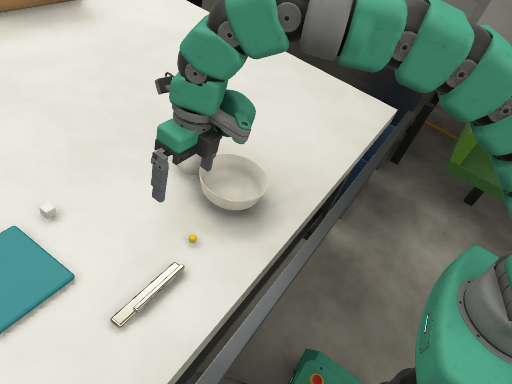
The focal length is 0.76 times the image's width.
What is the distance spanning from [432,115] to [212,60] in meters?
3.54

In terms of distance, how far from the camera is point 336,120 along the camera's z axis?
1483mm

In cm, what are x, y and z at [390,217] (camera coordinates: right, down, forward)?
(81.6, 15.5, 239.1)

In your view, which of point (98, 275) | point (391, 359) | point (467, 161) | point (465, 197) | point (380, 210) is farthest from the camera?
point (465, 197)

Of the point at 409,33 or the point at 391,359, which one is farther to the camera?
the point at 391,359

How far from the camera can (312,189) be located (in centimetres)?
115.7

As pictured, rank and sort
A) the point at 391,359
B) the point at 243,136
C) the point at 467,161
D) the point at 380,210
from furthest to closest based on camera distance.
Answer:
the point at 380,210 → the point at 467,161 → the point at 391,359 → the point at 243,136

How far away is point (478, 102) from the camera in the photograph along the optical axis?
45.7cm

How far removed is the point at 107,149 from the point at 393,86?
1878 mm

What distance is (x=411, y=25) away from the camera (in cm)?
42.7

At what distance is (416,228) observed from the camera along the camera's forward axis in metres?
2.38

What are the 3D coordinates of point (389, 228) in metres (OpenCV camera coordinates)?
(0.784, 0.214, 2.316)

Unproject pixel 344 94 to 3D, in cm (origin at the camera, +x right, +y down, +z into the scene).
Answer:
(37.2, -41.0, 165.8)

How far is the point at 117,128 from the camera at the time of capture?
1.14 meters

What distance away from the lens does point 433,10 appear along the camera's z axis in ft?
1.38

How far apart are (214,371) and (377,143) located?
2.03m

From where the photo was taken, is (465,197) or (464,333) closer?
(464,333)

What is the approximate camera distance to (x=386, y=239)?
2.24m

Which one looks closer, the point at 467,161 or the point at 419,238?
the point at 467,161

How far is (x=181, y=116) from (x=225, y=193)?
496mm

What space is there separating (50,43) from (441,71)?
1372 millimetres

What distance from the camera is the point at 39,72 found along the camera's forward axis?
1.24 m

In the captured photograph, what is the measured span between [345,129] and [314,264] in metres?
0.80
